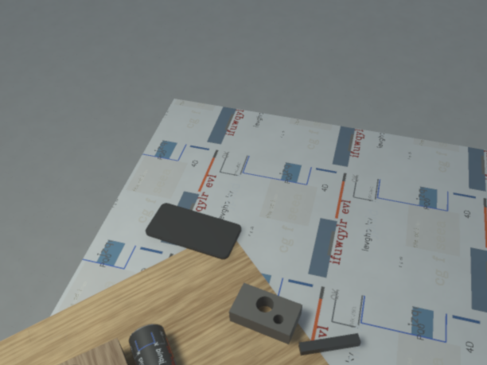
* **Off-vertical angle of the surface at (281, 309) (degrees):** 90°
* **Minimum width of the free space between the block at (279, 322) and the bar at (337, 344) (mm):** 14 mm
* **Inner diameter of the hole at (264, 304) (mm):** 27 mm
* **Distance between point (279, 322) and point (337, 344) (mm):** 93 mm
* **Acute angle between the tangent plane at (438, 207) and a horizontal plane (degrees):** 0°
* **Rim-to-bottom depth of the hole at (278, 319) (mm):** 26 mm
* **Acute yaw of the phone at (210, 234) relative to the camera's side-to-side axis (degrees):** 21°
